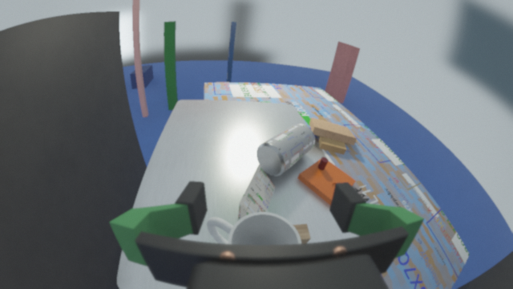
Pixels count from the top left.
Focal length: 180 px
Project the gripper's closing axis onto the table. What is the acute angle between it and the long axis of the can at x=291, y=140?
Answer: 47 degrees.
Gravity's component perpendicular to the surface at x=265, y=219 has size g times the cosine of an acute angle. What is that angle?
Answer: 90 degrees.
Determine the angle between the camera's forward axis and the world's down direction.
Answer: 53 degrees.
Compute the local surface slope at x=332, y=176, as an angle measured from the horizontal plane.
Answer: 0 degrees.
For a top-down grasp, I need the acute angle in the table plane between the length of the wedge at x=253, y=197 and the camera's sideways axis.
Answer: 71 degrees.
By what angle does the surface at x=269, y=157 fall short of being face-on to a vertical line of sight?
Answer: 90 degrees.
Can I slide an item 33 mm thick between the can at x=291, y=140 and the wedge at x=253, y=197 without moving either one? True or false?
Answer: False.
